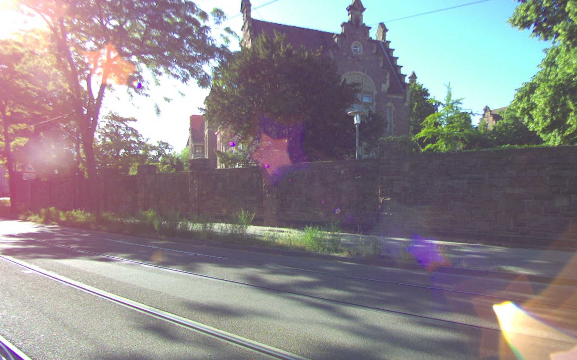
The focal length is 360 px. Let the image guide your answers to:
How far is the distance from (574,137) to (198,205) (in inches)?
659

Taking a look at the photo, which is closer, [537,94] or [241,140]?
[537,94]

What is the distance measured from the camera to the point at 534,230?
8073mm

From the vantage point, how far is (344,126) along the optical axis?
1799 cm

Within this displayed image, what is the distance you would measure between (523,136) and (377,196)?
67.6 m

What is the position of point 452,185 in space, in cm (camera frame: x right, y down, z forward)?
(430, 14, 930)

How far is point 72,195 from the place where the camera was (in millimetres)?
25758

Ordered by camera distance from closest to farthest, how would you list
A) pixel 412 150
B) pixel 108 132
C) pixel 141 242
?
pixel 412 150
pixel 141 242
pixel 108 132

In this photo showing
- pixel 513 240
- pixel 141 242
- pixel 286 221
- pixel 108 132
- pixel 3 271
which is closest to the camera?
pixel 3 271

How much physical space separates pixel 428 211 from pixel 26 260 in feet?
32.4

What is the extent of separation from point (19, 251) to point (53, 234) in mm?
4551

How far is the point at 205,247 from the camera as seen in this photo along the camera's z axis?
398 inches

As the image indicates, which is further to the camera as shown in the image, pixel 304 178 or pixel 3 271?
pixel 304 178

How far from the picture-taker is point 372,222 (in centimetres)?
1075

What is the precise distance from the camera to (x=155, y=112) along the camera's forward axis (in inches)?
797

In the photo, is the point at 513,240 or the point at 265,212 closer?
the point at 513,240

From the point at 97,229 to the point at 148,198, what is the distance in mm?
4748

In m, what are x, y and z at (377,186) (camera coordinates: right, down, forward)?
(2.66, 0.19, 10.74)

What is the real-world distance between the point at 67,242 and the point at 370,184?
31.8 ft

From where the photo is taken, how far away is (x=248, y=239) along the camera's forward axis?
10.2 m

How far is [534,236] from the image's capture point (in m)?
8.03

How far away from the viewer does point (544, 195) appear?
26.3ft

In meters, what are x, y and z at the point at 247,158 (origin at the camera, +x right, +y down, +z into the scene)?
(-2.36, -1.19, 20.95)
